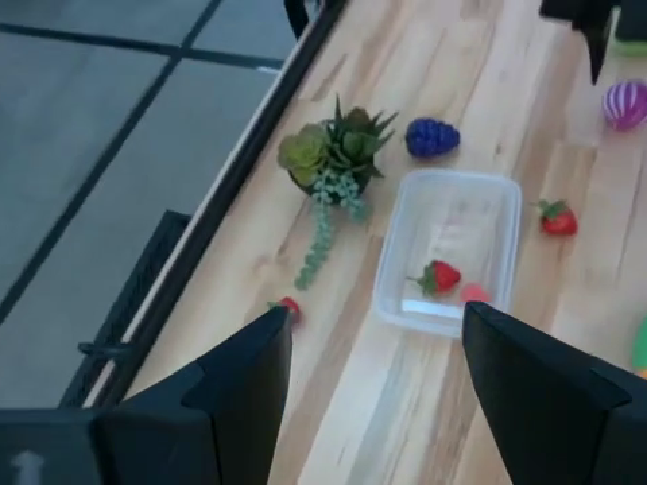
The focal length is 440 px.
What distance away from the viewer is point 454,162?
20.56 inches

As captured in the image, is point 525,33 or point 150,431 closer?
point 150,431

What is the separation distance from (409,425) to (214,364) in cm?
38.1

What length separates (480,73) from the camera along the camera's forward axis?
1.876 feet

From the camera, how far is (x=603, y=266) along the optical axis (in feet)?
1.390

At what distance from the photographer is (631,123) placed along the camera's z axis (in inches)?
18.20

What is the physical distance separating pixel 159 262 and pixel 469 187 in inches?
26.14

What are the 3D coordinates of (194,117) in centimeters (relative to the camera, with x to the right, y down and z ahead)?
(-55.5, -53.8, 190.5)

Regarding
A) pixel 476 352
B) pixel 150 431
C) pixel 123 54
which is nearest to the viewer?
pixel 150 431

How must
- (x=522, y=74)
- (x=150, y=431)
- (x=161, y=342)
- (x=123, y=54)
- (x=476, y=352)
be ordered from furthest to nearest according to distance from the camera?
(x=123, y=54) → (x=522, y=74) → (x=161, y=342) → (x=476, y=352) → (x=150, y=431)

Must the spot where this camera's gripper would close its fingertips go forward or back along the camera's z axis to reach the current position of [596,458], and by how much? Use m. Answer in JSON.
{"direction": "back", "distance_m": 0.051}

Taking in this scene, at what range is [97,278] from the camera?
64.72 inches

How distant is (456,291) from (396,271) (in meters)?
0.065

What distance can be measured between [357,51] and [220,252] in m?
0.360

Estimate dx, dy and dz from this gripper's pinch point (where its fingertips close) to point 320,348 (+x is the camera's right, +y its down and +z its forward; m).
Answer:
(-0.016, 0.092, 0.355)

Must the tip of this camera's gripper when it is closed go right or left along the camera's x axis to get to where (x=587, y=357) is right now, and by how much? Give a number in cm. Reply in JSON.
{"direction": "right", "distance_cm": 3.2}

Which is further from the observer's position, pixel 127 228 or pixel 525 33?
pixel 127 228

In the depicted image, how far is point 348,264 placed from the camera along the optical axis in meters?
0.499

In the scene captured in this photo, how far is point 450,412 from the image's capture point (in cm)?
40.3

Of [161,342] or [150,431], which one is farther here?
[161,342]

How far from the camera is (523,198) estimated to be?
1.567ft

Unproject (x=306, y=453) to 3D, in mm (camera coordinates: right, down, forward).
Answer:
(-16, 205, 421)

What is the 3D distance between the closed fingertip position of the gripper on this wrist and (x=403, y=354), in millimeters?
349

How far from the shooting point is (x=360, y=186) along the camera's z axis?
20.05 inches

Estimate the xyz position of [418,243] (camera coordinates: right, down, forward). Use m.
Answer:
(0.107, 0.001, 0.487)

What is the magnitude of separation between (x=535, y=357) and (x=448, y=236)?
420 millimetres

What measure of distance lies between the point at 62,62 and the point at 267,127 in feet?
7.649
